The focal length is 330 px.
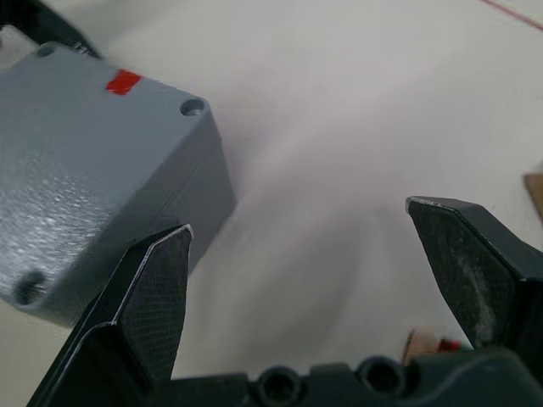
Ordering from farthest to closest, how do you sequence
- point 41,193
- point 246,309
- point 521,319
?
point 246,309
point 41,193
point 521,319

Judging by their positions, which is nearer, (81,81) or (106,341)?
(106,341)

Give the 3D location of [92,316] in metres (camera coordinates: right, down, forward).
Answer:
(-0.034, 0.022, 0.062)

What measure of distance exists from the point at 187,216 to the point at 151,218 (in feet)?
0.067

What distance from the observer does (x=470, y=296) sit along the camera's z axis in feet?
0.240

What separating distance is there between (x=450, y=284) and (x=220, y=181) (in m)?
0.080

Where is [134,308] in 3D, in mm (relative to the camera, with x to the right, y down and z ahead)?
(-27, 21, 66)

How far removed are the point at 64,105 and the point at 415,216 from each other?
11.2 cm

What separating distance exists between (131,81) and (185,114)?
0.023m

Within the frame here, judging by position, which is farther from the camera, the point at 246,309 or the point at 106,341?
the point at 246,309

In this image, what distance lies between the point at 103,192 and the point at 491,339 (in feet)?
0.305

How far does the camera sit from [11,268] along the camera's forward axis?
7.4 cm

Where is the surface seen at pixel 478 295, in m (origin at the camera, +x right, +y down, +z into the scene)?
(0.044, 0.020, 0.070)

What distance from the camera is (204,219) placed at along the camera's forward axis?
0.399 ft

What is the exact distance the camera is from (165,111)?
9.8 cm

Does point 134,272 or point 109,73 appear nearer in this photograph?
point 134,272

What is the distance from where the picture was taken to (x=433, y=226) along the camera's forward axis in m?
0.089

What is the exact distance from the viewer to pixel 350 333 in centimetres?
11.9

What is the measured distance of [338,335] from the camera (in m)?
0.119

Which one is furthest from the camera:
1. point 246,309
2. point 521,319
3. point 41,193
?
point 246,309

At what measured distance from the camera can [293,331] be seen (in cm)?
12.0

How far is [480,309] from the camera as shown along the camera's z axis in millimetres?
70

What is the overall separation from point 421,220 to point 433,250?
0.011m
